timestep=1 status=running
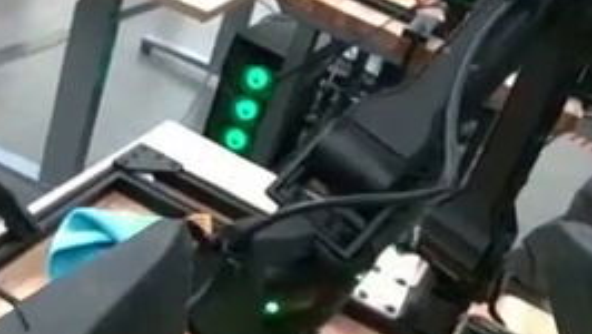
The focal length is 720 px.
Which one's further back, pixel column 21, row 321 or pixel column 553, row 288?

pixel column 553, row 288

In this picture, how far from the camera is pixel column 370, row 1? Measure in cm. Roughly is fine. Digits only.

182

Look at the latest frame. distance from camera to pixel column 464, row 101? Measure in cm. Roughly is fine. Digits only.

47

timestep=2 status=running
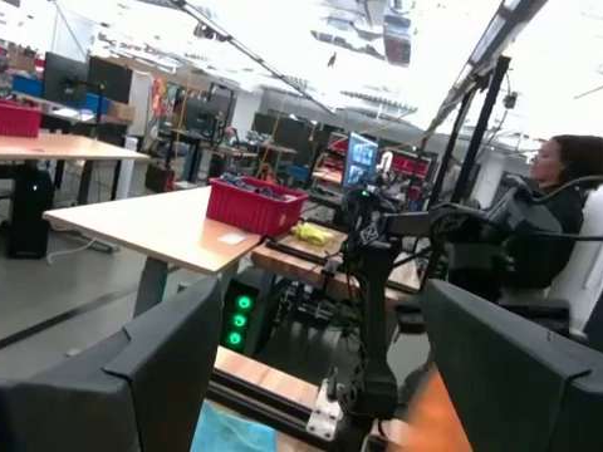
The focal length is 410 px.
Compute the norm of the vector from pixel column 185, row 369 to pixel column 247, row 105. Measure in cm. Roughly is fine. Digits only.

570

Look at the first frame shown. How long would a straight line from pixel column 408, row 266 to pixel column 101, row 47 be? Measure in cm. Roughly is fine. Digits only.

125

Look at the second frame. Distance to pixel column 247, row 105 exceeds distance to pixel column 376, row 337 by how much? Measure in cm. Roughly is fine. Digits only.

475

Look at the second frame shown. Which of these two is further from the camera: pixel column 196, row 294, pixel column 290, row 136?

pixel column 290, row 136

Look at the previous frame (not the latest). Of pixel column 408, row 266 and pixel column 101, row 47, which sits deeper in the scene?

pixel column 101, row 47

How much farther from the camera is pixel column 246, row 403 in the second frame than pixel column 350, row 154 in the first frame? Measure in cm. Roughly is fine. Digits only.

32

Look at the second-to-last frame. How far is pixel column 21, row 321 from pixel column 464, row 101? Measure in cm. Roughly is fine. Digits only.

43

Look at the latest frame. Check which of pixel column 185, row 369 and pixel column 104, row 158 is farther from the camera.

pixel column 104, row 158

